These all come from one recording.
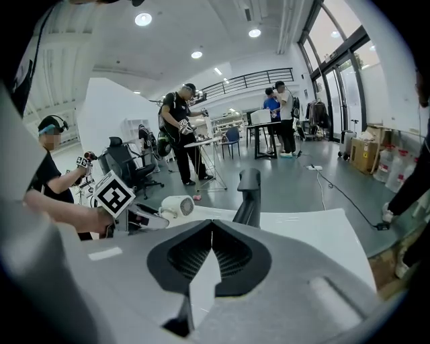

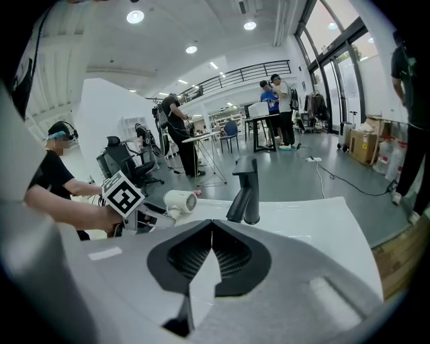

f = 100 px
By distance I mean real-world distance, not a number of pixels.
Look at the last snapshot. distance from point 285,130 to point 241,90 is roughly 4.01 m
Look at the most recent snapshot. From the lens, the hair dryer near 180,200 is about 0.31 m away.
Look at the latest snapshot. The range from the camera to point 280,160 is 1.47 m.
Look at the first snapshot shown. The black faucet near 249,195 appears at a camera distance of 0.19 m.
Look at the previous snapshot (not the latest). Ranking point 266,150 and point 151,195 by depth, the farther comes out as point 266,150.
